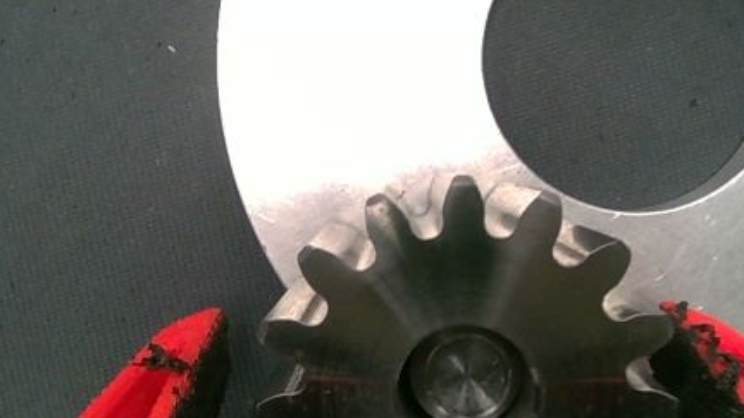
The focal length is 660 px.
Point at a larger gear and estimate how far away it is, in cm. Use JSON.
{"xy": [464, 389], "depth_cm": 8.1}
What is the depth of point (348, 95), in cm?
11.3
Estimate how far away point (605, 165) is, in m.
0.118
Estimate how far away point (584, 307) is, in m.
0.078
